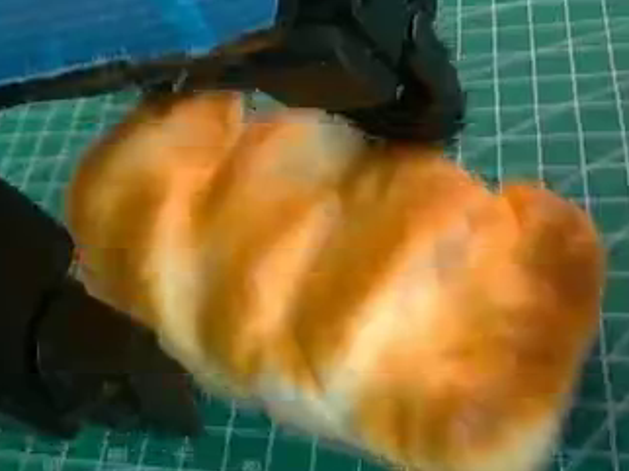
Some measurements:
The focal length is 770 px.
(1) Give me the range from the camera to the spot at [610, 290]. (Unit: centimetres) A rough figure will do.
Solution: 17 cm
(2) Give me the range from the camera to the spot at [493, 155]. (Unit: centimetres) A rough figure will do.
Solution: 19 cm
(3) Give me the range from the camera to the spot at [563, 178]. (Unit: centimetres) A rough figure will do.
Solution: 19 cm
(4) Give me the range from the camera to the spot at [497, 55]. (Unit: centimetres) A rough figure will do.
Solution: 21 cm
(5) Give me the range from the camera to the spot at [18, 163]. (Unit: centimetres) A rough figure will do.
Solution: 23 cm
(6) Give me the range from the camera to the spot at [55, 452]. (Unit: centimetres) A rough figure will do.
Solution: 17 cm
